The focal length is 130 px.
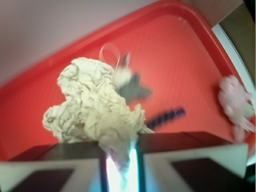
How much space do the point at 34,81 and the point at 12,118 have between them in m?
0.069

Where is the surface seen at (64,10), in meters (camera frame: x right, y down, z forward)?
(-0.066, -0.101, 0.145)

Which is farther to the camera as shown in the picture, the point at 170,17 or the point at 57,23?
the point at 170,17

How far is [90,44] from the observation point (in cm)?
19.6

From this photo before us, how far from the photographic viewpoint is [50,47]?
0.184m

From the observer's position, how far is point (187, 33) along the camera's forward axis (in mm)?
216

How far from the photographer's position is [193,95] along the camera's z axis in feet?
0.683

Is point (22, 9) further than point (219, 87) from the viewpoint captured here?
No

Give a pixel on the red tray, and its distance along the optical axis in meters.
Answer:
(180, 52), 0.212 meters

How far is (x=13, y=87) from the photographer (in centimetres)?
19.3

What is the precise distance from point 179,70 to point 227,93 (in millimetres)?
79

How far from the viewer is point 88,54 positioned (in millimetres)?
203

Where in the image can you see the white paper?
[89,104]

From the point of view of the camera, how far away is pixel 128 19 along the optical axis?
0.642 feet

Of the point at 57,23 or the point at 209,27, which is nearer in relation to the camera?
the point at 57,23

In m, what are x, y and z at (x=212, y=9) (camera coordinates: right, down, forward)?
(0.139, -0.135, 0.183)

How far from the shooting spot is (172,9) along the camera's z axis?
0.209 meters

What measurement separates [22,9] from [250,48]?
1.097 ft

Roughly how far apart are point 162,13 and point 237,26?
13.5 centimetres
